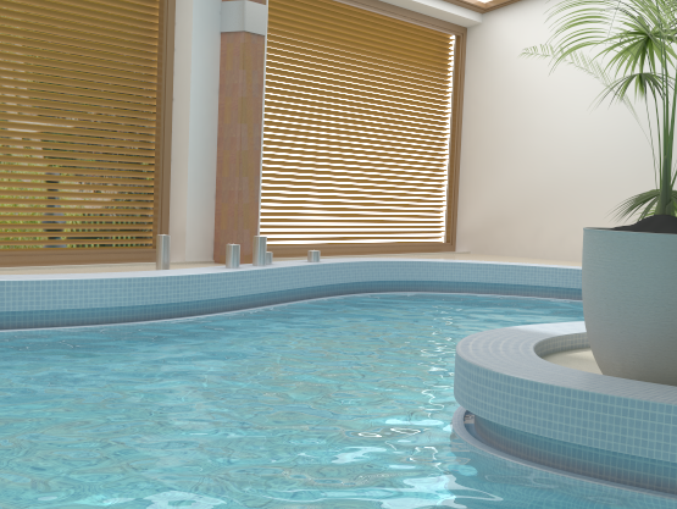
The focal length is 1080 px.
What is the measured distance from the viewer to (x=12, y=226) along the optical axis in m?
9.29

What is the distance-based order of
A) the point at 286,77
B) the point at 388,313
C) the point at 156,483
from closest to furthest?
the point at 156,483, the point at 388,313, the point at 286,77

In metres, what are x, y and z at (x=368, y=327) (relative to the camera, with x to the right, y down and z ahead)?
(0.23, 0.55, 8.10)

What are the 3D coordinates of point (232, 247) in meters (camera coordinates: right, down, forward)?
(-0.86, -0.06, 8.86)

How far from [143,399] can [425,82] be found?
386 inches

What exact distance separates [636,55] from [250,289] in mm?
4135

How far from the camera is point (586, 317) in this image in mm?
4502

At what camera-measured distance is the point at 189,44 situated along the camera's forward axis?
33.3ft

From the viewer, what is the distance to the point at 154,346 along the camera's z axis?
6753 millimetres

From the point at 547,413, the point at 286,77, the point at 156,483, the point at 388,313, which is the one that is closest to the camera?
the point at 156,483

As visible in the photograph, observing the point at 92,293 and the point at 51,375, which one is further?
the point at 92,293

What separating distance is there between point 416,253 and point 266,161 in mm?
2608

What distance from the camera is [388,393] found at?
5.45 metres

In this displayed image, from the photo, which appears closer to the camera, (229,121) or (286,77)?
(229,121)

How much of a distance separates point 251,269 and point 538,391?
514 centimetres

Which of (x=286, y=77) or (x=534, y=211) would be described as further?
(x=534, y=211)

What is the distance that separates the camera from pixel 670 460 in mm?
3651

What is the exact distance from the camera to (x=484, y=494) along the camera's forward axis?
3.65 m

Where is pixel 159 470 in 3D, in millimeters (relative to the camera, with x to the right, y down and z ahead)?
(-629, 760, 3824)

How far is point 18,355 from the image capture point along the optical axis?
6185 mm

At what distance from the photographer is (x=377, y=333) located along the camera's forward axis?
776cm

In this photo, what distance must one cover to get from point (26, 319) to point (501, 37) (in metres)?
8.72

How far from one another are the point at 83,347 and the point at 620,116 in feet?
28.2
